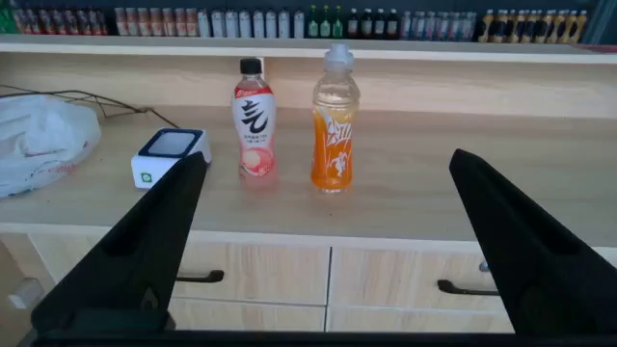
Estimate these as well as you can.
Which way the white plastic shopping bag seen at (50, 130) moves to reach the black cap seen at (249, 66), left or right in the image: right.
The side of the image the bottle must move toward to reach the white plastic shopping bag seen at (50, 130) is the left.
The white plastic shopping bag seen at (50, 130) is the target; the vertical direction the black cap seen at (249, 66) needs to travel in the image is down.
